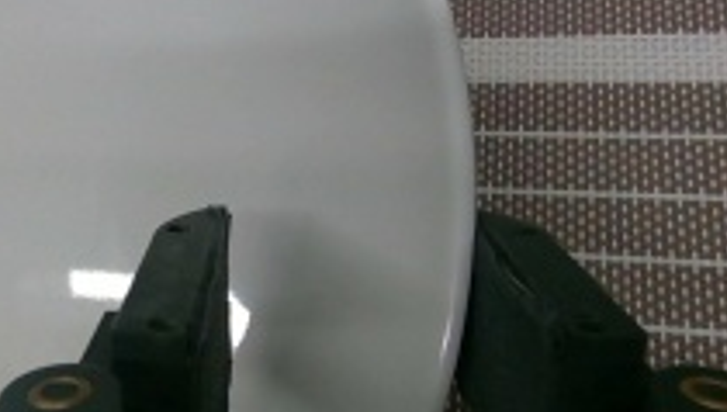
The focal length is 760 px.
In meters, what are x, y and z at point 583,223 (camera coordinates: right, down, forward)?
(0.041, 0.003, 0.147)

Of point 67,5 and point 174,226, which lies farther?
point 67,5

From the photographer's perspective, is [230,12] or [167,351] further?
[230,12]

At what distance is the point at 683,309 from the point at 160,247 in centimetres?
9.6

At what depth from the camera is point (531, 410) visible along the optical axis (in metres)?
0.077

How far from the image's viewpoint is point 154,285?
0.077 m

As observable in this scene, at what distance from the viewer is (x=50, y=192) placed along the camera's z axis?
14.1 cm

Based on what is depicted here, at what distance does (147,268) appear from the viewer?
0.262ft

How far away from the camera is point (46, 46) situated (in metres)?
0.144

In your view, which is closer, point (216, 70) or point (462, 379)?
point (462, 379)

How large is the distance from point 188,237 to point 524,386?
4.1cm

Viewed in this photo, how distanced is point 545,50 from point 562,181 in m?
0.030

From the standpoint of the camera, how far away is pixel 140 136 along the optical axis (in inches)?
5.17

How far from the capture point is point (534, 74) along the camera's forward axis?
160 mm

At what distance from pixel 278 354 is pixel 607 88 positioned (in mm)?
93

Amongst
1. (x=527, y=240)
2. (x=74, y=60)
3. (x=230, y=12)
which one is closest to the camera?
(x=527, y=240)

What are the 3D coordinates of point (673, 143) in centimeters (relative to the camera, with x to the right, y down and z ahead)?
(5.8, -1.2, 15.0)

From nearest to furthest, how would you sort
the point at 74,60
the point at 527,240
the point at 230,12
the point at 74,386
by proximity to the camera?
the point at 74,386
the point at 527,240
the point at 230,12
the point at 74,60

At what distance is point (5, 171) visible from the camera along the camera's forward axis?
147 millimetres

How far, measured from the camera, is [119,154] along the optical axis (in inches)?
5.26

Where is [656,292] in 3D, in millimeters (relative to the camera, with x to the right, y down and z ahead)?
(51, 16, 140)

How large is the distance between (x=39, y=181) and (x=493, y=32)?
0.326 ft
